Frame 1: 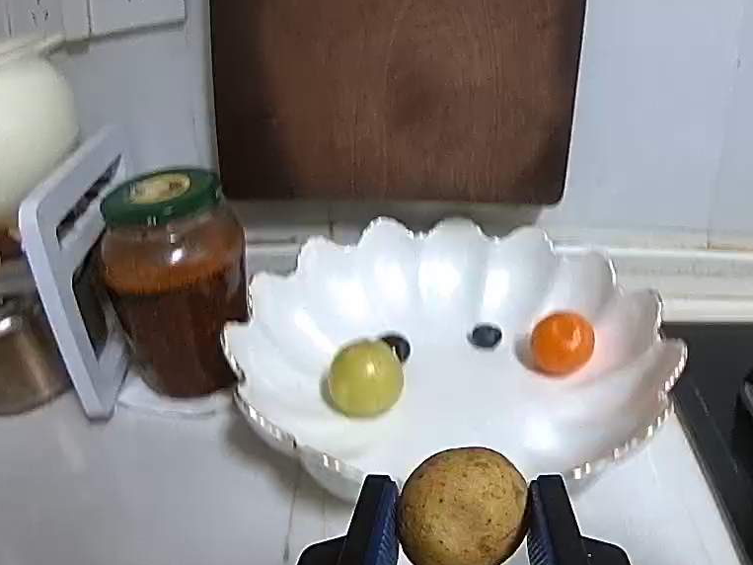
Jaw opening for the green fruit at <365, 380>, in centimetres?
4.9 centimetres.
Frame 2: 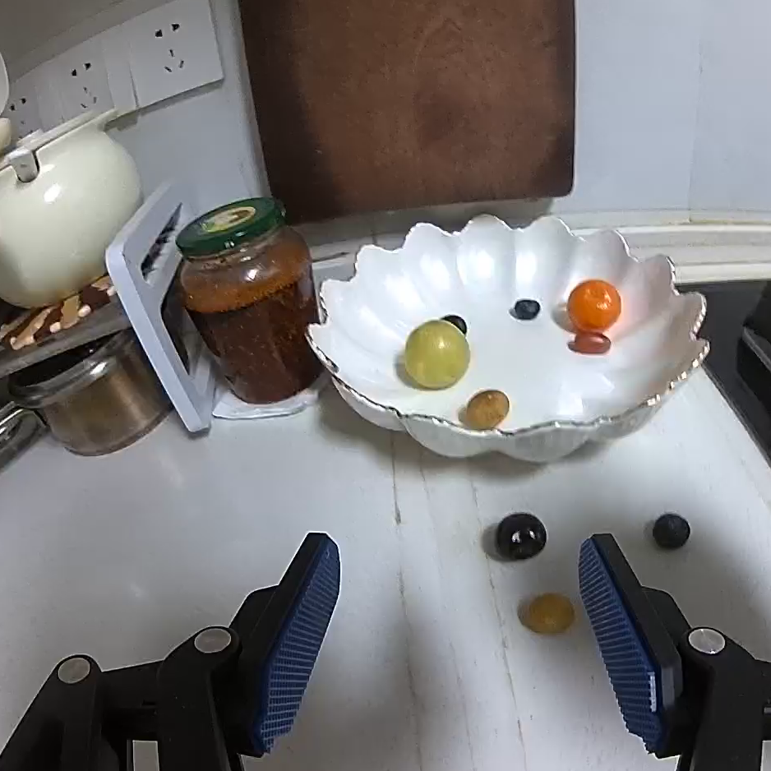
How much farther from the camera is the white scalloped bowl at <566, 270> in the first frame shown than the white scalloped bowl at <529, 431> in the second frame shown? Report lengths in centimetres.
21.3 centimetres.
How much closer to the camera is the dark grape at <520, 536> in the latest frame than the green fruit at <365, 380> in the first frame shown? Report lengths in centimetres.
10.3 centimetres.
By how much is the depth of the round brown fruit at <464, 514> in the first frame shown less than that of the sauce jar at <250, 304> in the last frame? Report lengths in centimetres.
20.5 centimetres.
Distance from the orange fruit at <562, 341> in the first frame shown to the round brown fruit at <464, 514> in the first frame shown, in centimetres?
30.7 centimetres.
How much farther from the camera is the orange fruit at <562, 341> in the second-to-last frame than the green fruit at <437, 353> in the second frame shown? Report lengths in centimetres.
5.9 centimetres.
